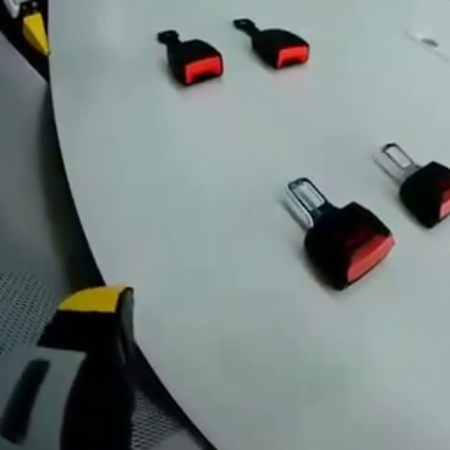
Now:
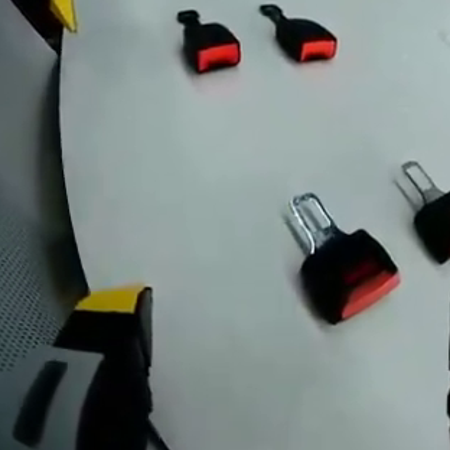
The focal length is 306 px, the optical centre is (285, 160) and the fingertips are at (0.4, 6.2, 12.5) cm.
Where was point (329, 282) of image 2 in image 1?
[331, 252]
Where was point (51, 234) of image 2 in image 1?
[61, 245]
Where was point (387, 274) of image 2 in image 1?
[381, 237]
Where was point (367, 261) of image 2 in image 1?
[362, 228]
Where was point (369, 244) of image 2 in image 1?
[362, 213]
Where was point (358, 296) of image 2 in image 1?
[359, 258]
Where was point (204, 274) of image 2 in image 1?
[214, 257]
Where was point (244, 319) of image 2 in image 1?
[257, 293]
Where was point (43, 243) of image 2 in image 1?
[55, 253]
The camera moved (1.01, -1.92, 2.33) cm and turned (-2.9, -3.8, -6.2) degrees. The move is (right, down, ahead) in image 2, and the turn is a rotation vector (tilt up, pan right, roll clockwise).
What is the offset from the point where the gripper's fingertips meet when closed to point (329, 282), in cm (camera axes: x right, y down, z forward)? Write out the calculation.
Same point in image 1: (331, 252)
Lens distortion: too large to triangulate
Depth ≈ 16.1 cm
Right of the camera ≈ 2.5 cm
Down from the camera ≈ 6.9 cm
From the fingertips = (right, down, depth) - fingertips = (2.5, 6.9, 16.1) - (0.4, 6.2, 12.5) = (2.1, 0.7, 3.6) cm
Between the fingers? no
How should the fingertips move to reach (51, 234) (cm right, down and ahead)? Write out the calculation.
Same point in image 1: (61, 245)
Lens distortion: too large to triangulate
Depth ≈ 17.9 cm
Right of the camera ≈ -18.1 cm
Down from the camera ≈ 5.7 cm
From the fingertips = (right, down, depth) - fingertips = (-18.1, 5.7, 17.9) - (0.4, 6.2, 12.5) = (-18.5, -0.5, 5.4) cm
Between the fingers? no
